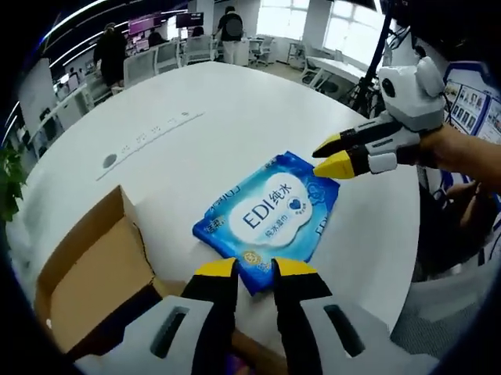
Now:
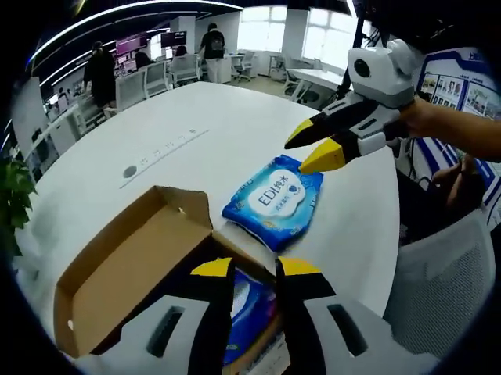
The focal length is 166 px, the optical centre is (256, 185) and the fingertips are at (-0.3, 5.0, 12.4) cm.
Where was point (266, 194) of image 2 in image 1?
[256, 211]
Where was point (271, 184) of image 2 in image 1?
[265, 196]
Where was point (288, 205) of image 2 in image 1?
[285, 229]
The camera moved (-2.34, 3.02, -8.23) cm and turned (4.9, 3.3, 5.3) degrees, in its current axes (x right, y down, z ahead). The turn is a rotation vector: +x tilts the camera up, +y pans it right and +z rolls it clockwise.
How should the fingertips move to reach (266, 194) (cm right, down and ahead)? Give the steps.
Same point in image 1: (256, 211)
Lens distortion: small
Corrected for the turn = (256, 211) rotated by (-4.9, -3.3, -5.3) degrees = (249, 226)
Shift in y = 226 - 194 = 32 px
Pixels from centre = 226 - 185 = 41 px
Depth = (focal length * move down - pixels from centre * move ahead) / shift = (166 * 3.02 - 41 * (-8.23)) / 32 = (501.32 - (-337.43)) / 32 = 838.75 / 32 = 26.2 cm
Right of the camera = (x - centre x) * depth / focal length = (266 - 256) * 26.2 / 166 = 1.6 cm
Down from the camera = (y - centre y) * depth / focal length = (194 - 185) * 26.2 / 166 = 1.4 cm
Offset = (right, down, depth) - fingertips = (1.6, 1.4, 26.2) - (-0.3, 5.0, 12.4) = (1.9, -3.6, 13.8) cm
Would closing now pinch that exact spot? no
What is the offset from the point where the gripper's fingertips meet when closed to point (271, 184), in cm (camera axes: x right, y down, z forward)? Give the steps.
Same point in image 1: (265, 196)
Lens distortion: small
Corrected for the turn = (265, 196) rotated by (-4.9, -3.3, -5.3) degrees = (257, 210)
Shift in y = 210 - 184 = 26 px
Pixels from centre = 210 - 185 = 25 px
Depth = (focal length * move down - pixels from centre * move ahead) / shift = (166 * 3.02 - 25 * (-8.23)) / 26 = (501.32 - (-205.75)) / 26 = 707.07 / 26 = 27.2 cm
Right of the camera = (x - centre x) * depth / focal length = (271 - 256) * 27.2 / 166 = 2.5 cm
Down from the camera = (y - centre y) * depth / focal length = (184 - 185) * 27.2 / 166 = -0.2 cm
Offset = (right, down, depth) - fingertips = (2.5, -0.2, 27.2) - (-0.3, 5.0, 12.4) = (2.8, -5.2, 14.8) cm
Would closing now pinch that exact spot? no
